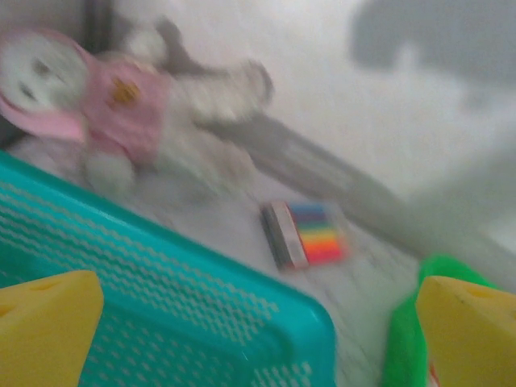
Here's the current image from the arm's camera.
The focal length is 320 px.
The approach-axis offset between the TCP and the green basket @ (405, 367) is 5.1 inches.
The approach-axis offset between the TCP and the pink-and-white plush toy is 11.2 inches.
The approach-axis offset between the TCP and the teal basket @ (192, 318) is 5.3 inches.
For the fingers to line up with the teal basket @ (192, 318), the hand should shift 2.6 inches left.
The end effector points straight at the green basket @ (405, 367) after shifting 6.0 inches right and 9.7 inches down.
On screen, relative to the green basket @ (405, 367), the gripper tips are higher.
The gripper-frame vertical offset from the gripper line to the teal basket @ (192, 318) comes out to 7.2 inches down.
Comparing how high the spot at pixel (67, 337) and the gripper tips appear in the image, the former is lower.
